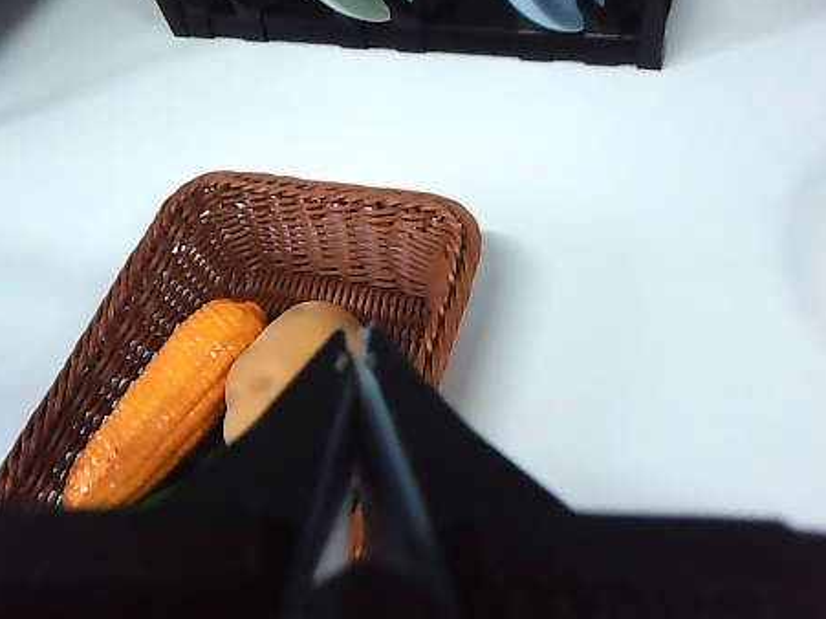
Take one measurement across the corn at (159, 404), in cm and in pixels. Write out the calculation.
True size ≈ 4.5 cm
Endpoints: (132, 382), (203, 439)
Size in pixels = sqrt((203 - 132)^2 + (439 - 382)^2) = 91 px
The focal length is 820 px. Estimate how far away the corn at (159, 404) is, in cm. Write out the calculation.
Depth = focal length * true size / size in pixels = 820 * 4.5 / 91 = 40.5 cm
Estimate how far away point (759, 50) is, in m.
0.54
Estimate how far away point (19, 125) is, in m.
0.68
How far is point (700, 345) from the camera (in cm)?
42.0
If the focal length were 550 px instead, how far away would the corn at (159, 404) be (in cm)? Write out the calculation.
Depth = focal length * true size / size in pixels = 550 * 4.5 / 91 = 27.2 cm
